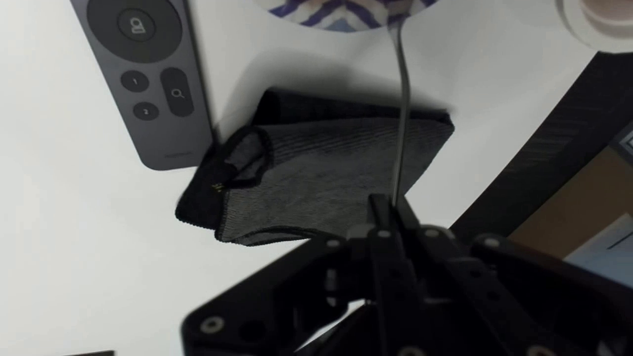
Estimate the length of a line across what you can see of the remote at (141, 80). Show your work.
Physical size ≈ 4.7 cm
Edges: (108, 87), (200, 70)
Apparent size = √((200 − 108)² + (87 − 70)²) = 94 px
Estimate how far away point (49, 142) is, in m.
0.211
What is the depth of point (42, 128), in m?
0.203
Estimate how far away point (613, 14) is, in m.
0.172
